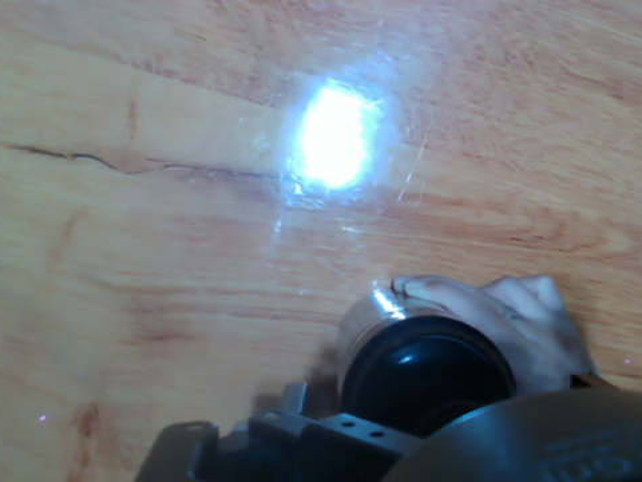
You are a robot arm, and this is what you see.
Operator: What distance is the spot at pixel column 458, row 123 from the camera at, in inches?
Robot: approximately 12.9 in
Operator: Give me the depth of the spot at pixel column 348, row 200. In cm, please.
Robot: approximately 32.9 cm
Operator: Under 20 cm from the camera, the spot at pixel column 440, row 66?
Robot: no
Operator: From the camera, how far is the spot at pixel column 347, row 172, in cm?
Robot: approximately 32.9 cm
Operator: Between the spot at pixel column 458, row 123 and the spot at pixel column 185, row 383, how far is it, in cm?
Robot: approximately 20.5 cm
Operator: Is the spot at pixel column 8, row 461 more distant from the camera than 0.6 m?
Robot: no
